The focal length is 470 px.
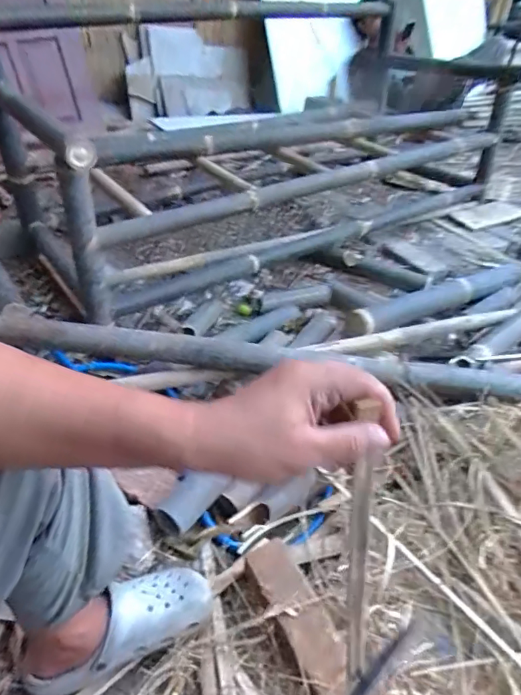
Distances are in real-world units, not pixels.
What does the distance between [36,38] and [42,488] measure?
224.0cm

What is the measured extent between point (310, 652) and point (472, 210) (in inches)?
69.14

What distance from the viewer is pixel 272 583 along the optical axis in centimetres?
70.8

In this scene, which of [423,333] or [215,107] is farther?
[215,107]

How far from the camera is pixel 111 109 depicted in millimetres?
2309

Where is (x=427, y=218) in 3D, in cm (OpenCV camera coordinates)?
(65.4, -50.9, 183.7)

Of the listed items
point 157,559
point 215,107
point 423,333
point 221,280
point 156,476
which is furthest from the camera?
point 215,107

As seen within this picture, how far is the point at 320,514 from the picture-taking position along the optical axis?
884 mm

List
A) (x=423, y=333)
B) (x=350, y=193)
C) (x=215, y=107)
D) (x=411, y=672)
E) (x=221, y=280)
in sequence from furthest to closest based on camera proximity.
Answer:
(x=215, y=107)
(x=350, y=193)
(x=221, y=280)
(x=423, y=333)
(x=411, y=672)

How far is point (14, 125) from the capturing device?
1.319 m

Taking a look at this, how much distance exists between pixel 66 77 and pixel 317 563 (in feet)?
7.176

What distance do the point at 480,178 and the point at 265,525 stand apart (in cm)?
167.7

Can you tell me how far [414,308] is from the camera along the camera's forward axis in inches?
53.35

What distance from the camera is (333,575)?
77.6 cm

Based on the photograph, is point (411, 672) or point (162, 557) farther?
point (162, 557)

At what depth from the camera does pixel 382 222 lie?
1618 mm

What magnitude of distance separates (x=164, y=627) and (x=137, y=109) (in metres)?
2.521

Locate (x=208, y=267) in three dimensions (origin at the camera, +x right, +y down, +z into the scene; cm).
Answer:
(-16.0, -24.6, 142.3)

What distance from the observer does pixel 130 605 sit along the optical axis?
2.242 feet

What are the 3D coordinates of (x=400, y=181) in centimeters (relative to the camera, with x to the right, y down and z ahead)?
(63.0, -75.0, 210.4)

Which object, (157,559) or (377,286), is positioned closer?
(157,559)

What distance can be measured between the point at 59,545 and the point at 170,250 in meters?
1.278

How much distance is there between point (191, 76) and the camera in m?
2.476
